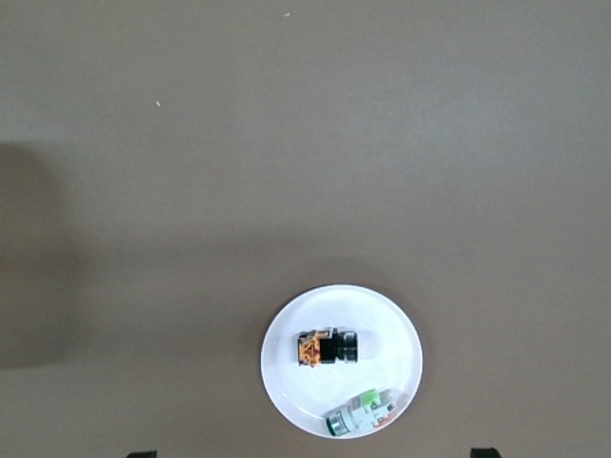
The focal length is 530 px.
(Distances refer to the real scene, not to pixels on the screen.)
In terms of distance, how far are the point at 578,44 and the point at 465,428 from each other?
0.45 metres

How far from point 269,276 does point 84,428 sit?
0.30 metres

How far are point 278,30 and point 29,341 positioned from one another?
1.493ft

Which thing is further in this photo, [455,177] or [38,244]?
[38,244]

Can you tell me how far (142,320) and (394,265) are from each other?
0.30 meters

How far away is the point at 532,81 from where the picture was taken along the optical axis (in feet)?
1.85

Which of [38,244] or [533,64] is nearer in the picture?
[533,64]

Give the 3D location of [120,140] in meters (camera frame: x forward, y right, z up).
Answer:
(0.605, -0.201, 0.096)

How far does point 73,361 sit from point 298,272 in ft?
0.95

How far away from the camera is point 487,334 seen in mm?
596

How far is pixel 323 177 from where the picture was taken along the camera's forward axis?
592 millimetres

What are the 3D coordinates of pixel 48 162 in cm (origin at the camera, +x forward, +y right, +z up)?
(61.3, -28.3, 7.3)

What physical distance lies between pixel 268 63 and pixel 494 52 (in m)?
0.24

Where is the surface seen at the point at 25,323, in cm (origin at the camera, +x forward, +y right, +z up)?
(63.5, -32.6, -11.1)

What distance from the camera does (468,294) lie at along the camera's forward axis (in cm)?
59.3

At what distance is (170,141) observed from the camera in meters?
0.60

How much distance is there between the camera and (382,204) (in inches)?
23.24

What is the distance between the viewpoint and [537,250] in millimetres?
582

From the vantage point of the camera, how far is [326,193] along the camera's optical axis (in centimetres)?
59.4

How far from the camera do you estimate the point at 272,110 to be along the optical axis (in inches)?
23.19
